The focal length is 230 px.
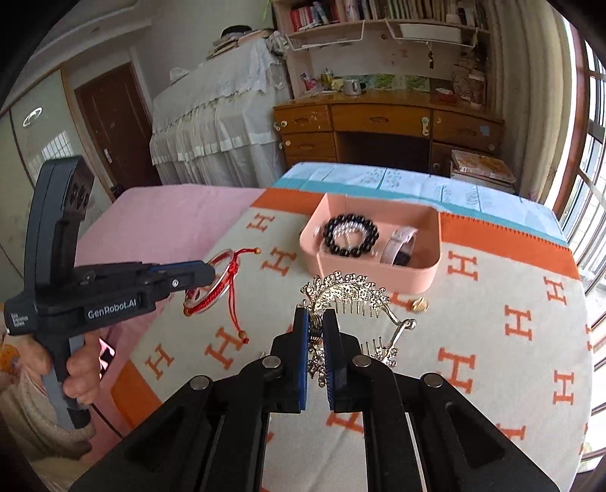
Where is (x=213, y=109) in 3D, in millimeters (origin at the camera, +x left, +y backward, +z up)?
(672, -1202, 1014)

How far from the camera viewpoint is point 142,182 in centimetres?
243.7

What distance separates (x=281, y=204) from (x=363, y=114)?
2.710 feet

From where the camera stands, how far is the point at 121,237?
84.9cm

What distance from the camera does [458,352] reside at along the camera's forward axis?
203 mm

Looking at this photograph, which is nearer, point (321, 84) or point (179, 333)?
point (179, 333)

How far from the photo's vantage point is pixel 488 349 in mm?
194

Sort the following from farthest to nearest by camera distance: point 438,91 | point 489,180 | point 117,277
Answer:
1. point 438,91
2. point 489,180
3. point 117,277

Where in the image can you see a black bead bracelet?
(350, 235)

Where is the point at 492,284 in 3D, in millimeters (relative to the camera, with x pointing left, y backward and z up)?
(-244, -245, -32)

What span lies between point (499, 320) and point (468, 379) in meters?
0.09

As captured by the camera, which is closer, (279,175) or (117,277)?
(117,277)

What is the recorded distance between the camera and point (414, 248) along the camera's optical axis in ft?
1.02

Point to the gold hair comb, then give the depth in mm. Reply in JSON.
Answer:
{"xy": [352, 293], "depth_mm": 156}

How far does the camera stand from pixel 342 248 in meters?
0.31

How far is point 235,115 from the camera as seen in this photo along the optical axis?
1134 millimetres

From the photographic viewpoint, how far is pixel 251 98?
1.09 meters

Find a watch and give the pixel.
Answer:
(400, 246)

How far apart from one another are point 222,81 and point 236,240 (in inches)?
56.18

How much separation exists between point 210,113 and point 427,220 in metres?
1.56
